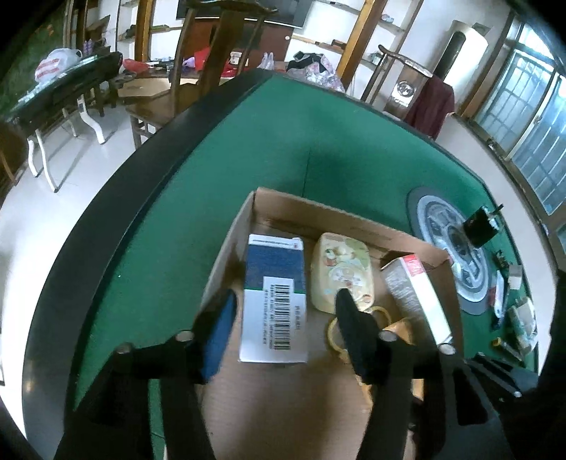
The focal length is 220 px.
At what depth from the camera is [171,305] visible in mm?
124

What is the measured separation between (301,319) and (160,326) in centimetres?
8.9

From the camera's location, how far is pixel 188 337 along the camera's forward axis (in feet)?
0.237

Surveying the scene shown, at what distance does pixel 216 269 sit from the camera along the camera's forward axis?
0.107m

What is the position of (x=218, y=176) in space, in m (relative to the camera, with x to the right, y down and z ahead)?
(-0.062, -0.061, 0.195)

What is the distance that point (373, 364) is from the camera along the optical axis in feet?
0.209

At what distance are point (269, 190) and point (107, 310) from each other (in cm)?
14.5

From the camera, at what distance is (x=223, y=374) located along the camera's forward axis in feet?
0.353

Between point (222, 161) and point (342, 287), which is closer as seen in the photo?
point (342, 287)

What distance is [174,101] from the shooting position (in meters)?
0.560

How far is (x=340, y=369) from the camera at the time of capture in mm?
125

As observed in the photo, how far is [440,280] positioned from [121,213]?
0.299m

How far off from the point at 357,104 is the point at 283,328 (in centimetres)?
55.4

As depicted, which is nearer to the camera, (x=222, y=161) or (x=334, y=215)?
(x=334, y=215)

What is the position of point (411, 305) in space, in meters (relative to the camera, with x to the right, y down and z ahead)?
(0.104, 0.053, 0.150)

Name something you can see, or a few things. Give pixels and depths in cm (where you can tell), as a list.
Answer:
- ring (332, 337)
- black block (479, 230)
- round grey control panel (449, 247)
- shallow cardboard box (283, 201): 15.2 cm

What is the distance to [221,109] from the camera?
0.877 feet

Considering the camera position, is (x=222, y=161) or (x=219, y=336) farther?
(x=222, y=161)
